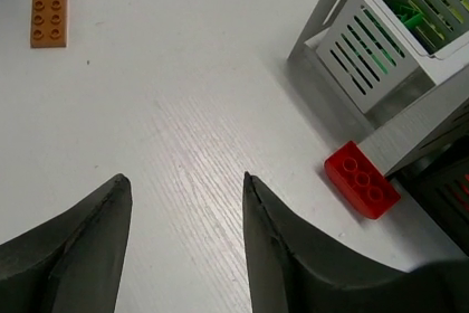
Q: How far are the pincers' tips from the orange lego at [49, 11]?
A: My estimate: 33.1 centimeters.
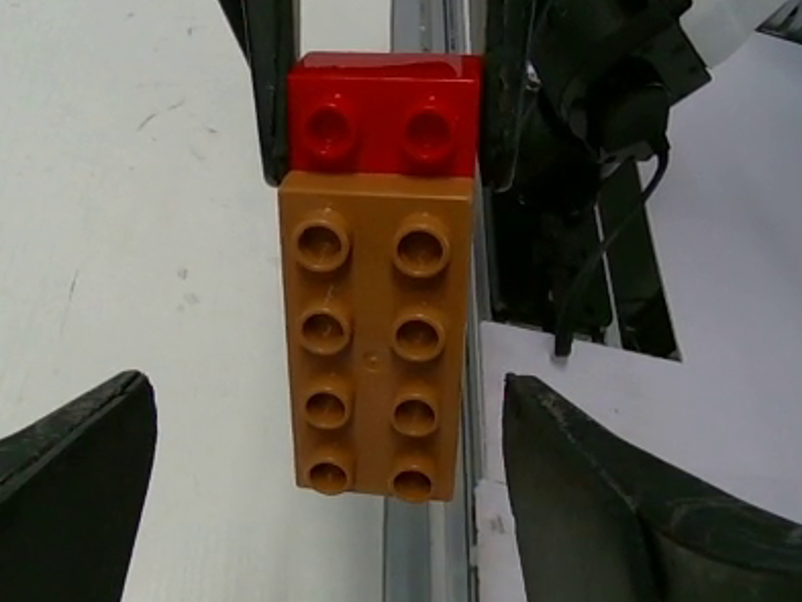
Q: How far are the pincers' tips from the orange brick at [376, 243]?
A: My estimate: 3.4 centimeters.
